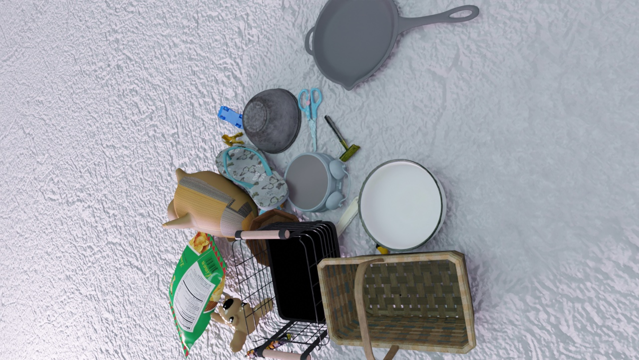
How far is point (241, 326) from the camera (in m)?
0.948
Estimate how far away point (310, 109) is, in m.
0.943
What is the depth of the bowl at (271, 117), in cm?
99.0
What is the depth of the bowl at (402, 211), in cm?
78.1
